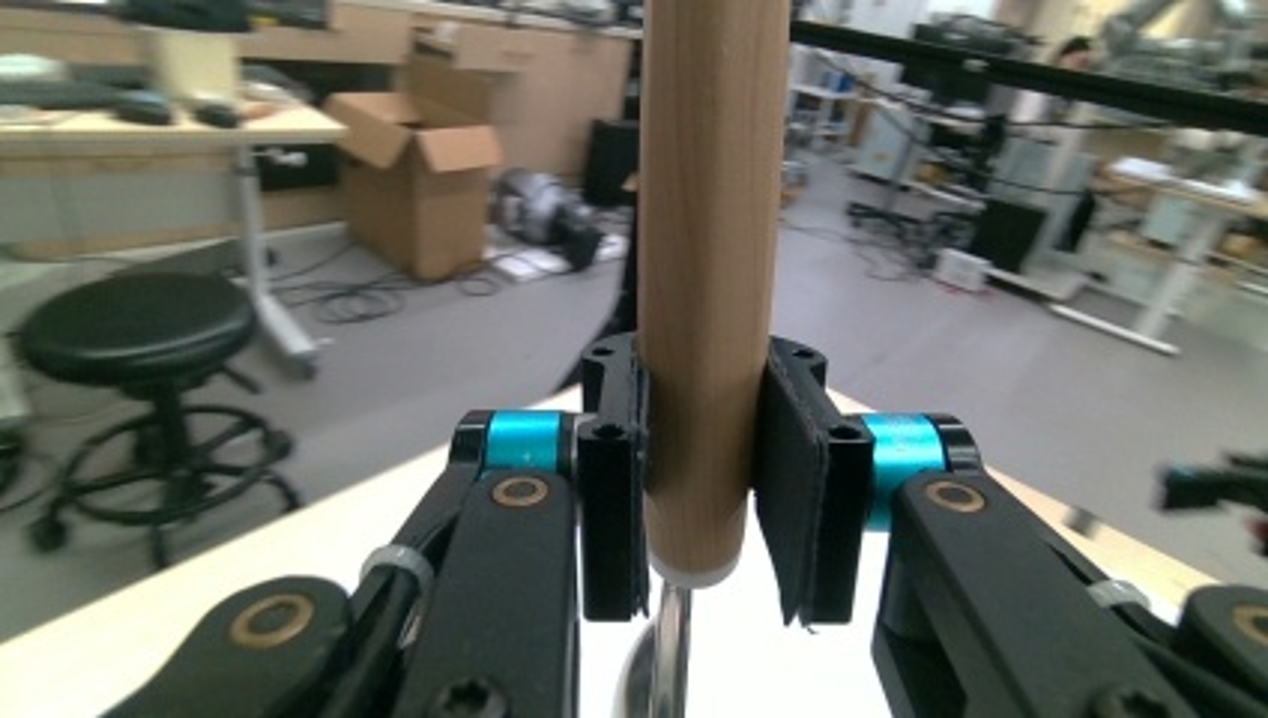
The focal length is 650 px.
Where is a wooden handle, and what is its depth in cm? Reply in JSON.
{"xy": [716, 40], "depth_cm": 7.7}
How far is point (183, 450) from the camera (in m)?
1.130
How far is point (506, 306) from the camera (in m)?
2.205
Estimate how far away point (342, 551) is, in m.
0.435
